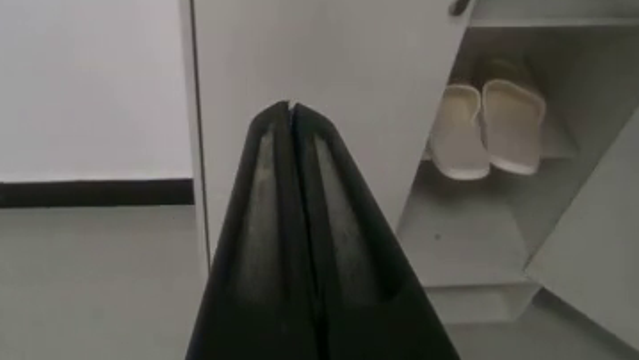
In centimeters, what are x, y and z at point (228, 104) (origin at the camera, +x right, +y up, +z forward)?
(-8.5, 7.0, 53.4)

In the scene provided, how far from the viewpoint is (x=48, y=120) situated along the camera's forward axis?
34.82 inches

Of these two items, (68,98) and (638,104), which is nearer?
(638,104)

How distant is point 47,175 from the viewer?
0.976m

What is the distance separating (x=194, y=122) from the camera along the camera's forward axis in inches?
21.24

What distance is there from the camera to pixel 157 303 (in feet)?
3.122

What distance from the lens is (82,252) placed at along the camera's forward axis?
0.987m

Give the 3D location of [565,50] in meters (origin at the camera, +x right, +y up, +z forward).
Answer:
(0.321, 0.172, 0.815)

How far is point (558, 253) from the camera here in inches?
33.29

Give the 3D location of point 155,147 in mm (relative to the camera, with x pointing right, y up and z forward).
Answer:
(-277, 56, 962)

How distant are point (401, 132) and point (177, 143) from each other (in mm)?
465

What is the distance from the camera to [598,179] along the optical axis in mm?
738

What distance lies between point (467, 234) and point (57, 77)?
666mm

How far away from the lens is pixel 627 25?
638mm

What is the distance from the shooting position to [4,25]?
745mm

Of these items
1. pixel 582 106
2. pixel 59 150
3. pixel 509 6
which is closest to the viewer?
pixel 509 6

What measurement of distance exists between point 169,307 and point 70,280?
177mm

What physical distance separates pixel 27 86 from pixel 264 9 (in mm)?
538

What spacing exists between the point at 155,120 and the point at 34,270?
33.6 centimetres

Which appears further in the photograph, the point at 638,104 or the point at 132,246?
the point at 132,246

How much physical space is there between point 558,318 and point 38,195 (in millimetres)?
914

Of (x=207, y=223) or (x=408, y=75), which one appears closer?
(x=408, y=75)

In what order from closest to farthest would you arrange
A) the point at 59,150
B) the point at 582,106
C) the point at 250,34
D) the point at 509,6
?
the point at 250,34 < the point at 509,6 < the point at 582,106 < the point at 59,150
